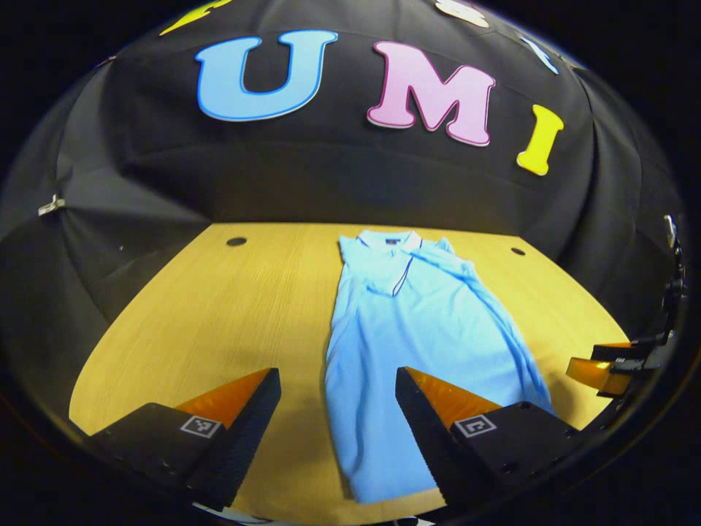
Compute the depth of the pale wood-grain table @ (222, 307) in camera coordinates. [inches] 13.0 inches
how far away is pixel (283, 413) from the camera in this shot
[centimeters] 19.3 centimeters
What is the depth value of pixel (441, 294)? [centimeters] 38.9 centimeters
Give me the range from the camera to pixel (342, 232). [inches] 24.1 inches
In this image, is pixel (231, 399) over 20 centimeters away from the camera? no
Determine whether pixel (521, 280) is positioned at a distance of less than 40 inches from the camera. yes
